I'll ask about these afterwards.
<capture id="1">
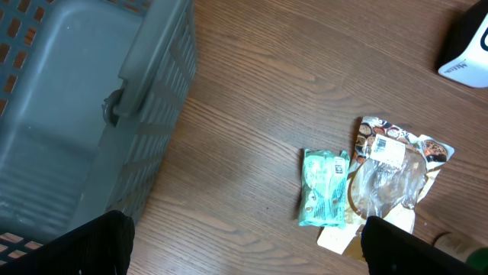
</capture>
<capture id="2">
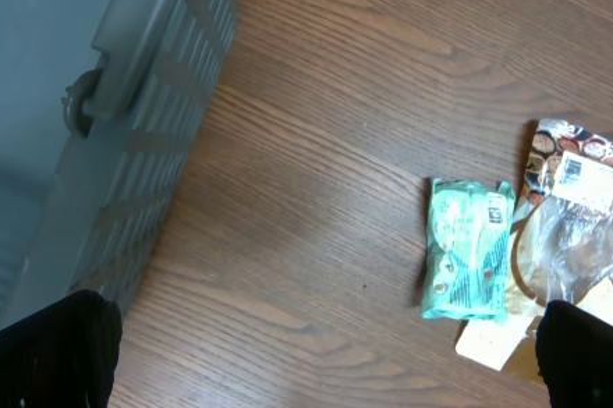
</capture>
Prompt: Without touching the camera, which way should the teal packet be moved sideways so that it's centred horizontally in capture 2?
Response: Left.

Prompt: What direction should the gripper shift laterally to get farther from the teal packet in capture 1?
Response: Left.

